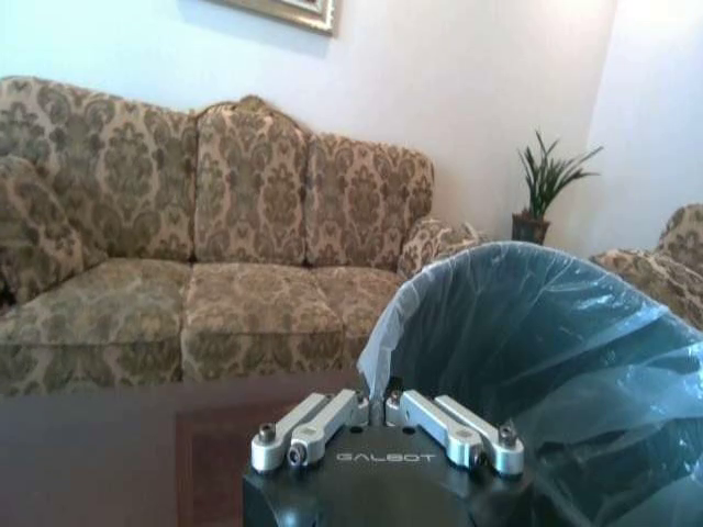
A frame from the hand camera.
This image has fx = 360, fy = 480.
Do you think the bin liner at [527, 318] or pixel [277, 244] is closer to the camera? bin liner at [527, 318]
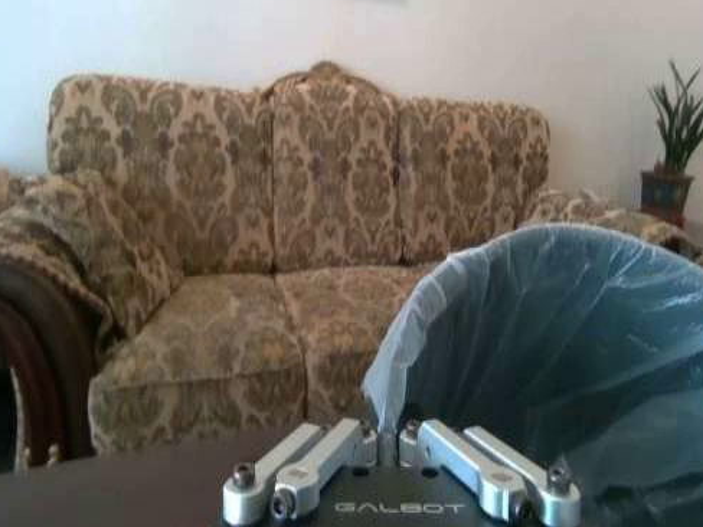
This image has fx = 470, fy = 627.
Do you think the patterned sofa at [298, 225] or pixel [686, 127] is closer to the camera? patterned sofa at [298, 225]
